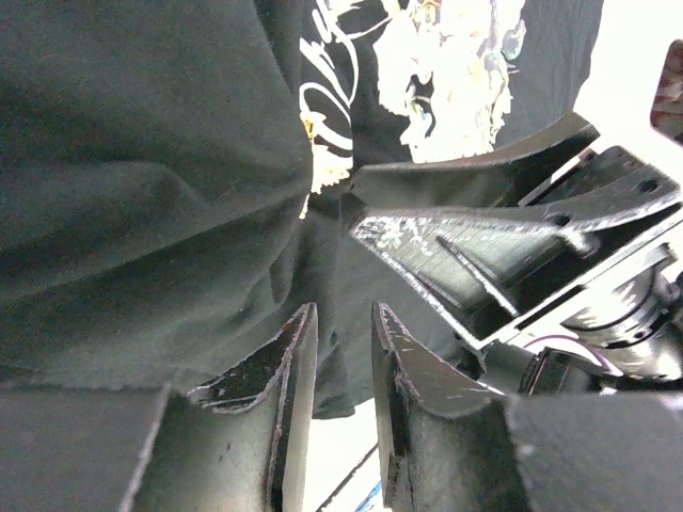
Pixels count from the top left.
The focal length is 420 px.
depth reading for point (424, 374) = 8.5 centimetres
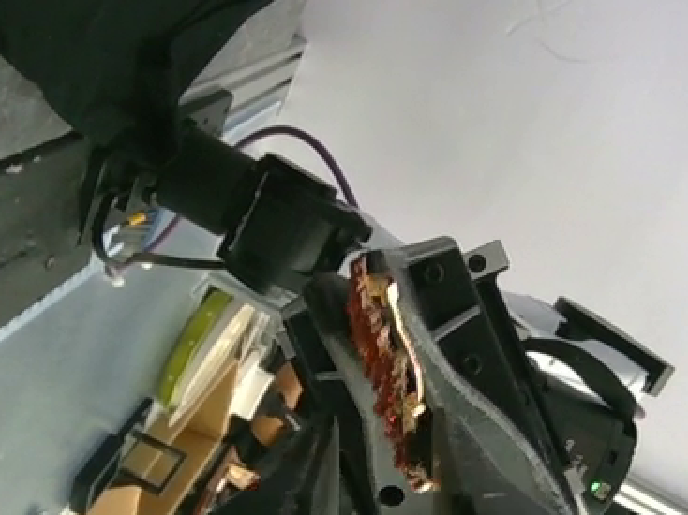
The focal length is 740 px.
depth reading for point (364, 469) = 23.1 centimetres
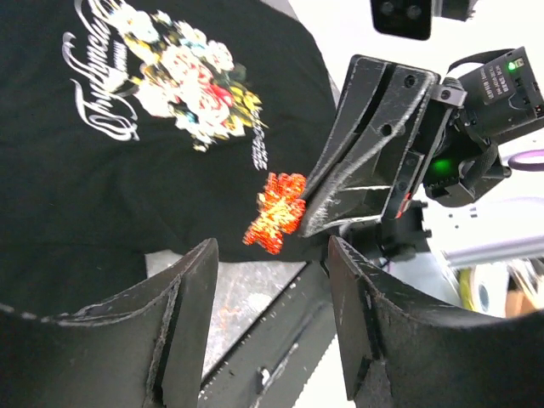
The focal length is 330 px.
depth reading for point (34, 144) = 32.5 centimetres
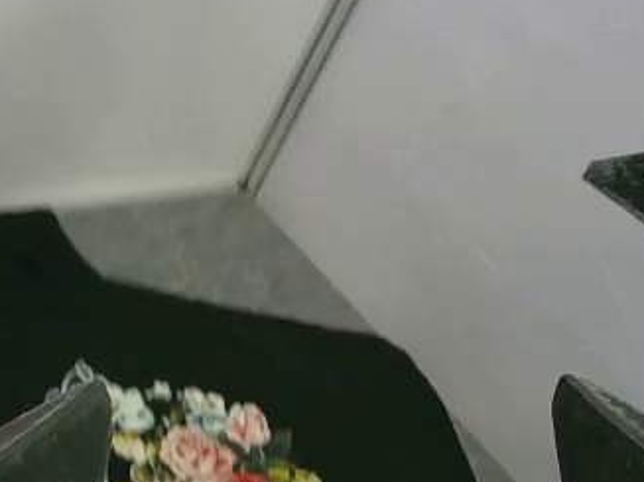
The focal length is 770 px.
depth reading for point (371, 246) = 108.4 centimetres
